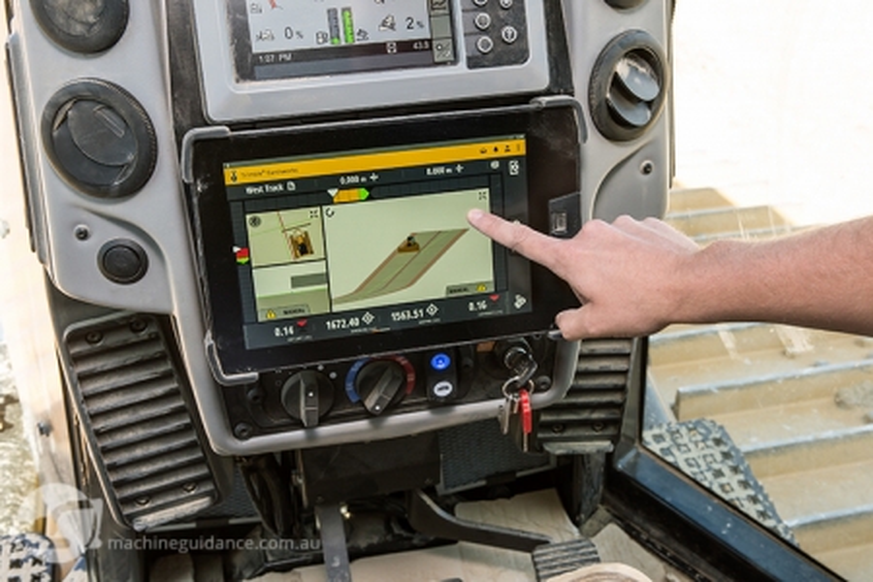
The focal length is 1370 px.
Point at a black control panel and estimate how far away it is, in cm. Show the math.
Location: (377, 387)
Edges: (229, 410), (551, 359)
Size in the image = √((551 - 229)² + (410 - 359)²) = 326 px
Physical size ≈ 24.3 cm
Depth = focal length · physical size / size in the image = 1370 · 24.3 / 326 = 102.1 cm
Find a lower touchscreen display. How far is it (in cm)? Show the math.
Location: (375, 241)
Edges: (235, 257), (522, 218)
Size in the image = √((522 - 235)² + (257 - 218)²) = 290 px
Physical size ≈ 20.4 cm
Depth = focal length · physical size / size in the image = 1370 · 20.4 / 290 = 96.4 cm
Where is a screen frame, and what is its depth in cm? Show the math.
Location: (408, 130)
Edges: (198, 266), (579, 177)
Size in the image = √((579 - 198)² + (266 - 177)²) = 391 px
Physical size ≈ 27.4 cm
Depth = focal length · physical size / size in the image = 1370 · 27.4 / 391 = 96.0 cm
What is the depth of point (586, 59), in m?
0.994
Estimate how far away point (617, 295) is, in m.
0.923
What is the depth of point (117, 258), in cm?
95.8
